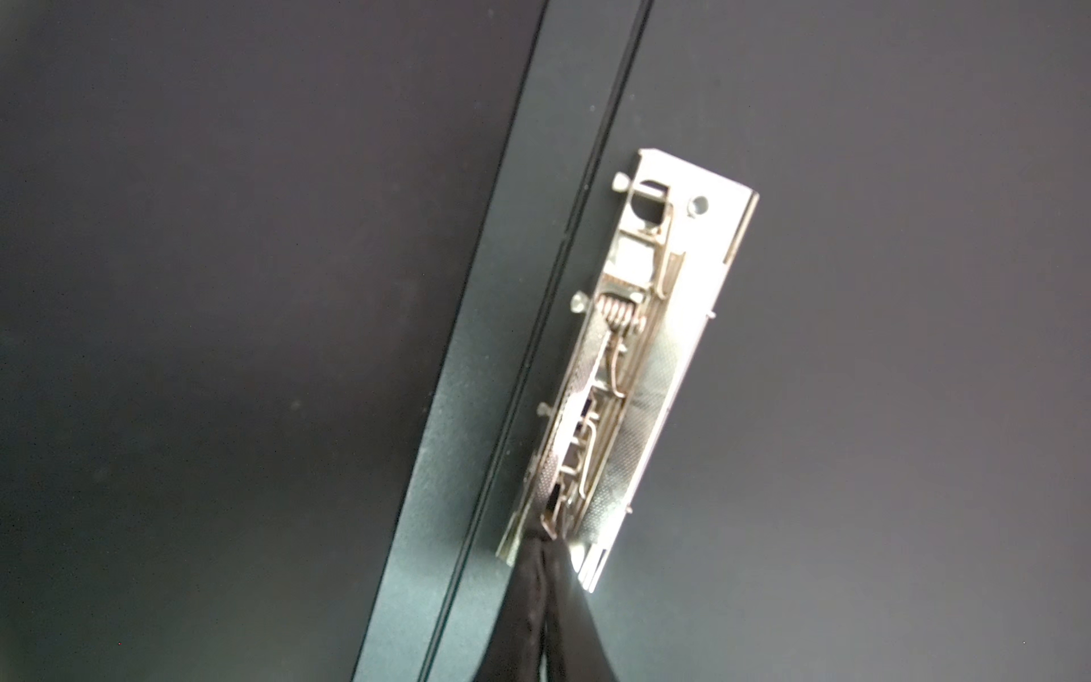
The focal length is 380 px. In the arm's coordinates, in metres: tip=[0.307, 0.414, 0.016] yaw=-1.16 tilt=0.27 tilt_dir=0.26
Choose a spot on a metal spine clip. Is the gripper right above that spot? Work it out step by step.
Metal spine clip: pixel (642, 354)
Where the gripper would land: (536, 537)
Gap right in the image: about 0.024 m
Gap up in the image: about 0.048 m
Image right, in the arm's axes = (cos(yaw), sin(yaw)) = (cos(-1.16), sin(-1.16)) = (0.399, -0.917)
Image up, in the arm's axes = (-sin(yaw), cos(yaw)) = (0.917, 0.399)
Move = gap right * image right + gap up * image up = 0.024 * (0.399, -0.917) + 0.048 * (0.917, 0.399) = (0.054, -0.003) m
Target = tip + move = (0.307, 0.414) + (0.054, -0.003) = (0.361, 0.411) m
Length of the move = sqrt(0.054^2 + (-0.003)^2) = 0.054 m
Lined up (within 0.02 m)? 0.054 >= 0.02, so no
